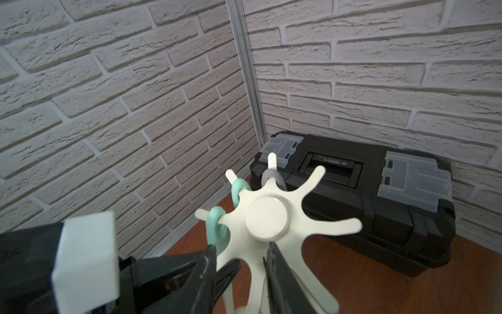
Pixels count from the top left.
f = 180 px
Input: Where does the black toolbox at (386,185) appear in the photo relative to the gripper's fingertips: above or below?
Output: Above.
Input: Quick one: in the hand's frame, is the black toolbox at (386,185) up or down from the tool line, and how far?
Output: 117 millimetres down.
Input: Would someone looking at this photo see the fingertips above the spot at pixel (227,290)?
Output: Yes.
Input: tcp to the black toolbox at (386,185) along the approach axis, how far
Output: About 222 millimetres.
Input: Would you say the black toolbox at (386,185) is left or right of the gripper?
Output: Right.
